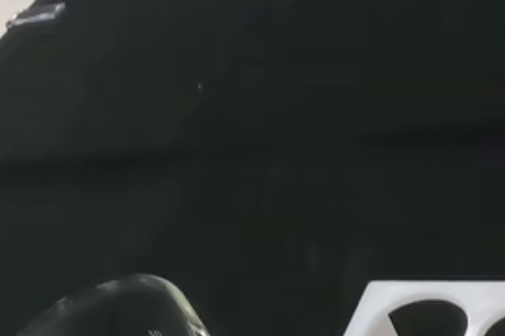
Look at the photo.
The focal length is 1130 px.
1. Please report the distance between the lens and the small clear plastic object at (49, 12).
About 842mm
